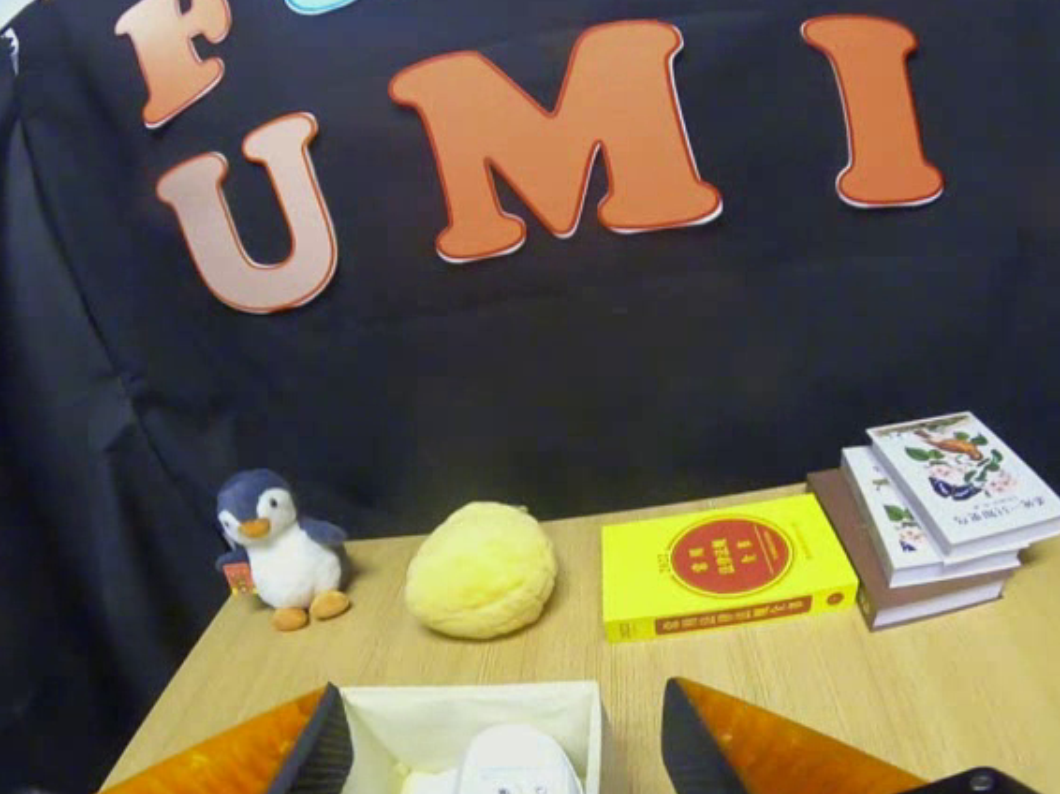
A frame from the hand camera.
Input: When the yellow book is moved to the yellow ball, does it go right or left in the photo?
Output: left
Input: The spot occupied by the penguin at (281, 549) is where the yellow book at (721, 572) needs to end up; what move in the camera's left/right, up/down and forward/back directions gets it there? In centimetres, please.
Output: left 48.5 / up 0.2 / forward 12.2
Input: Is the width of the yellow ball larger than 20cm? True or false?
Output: false
